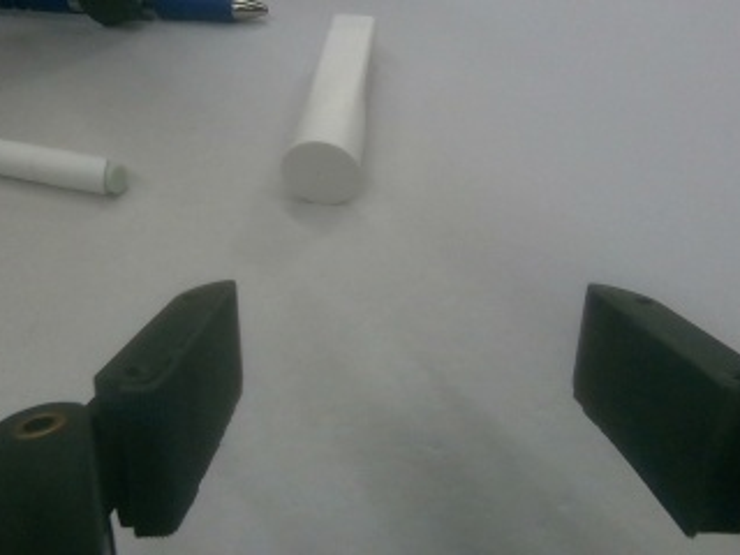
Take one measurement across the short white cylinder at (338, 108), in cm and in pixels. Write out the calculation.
Physical span ≈ 2.2 cm
Opposite edges: (304, 106), (366, 111)
Apparent span = √((366 - 304)² + (111 - 106)²) = 62 px
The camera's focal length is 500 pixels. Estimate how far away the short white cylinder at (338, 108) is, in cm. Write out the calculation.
Depth = focal length · physical span / apparent span = 500 · 2.2 / 62 = 17.7 cm
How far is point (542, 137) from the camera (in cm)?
19.6
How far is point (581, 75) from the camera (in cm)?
21.7
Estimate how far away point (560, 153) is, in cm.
19.1
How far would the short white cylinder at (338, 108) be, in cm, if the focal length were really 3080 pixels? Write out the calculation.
Depth = focal length · physical span / apparent span = 3080 · 2.2 / 62 = 109.3 cm
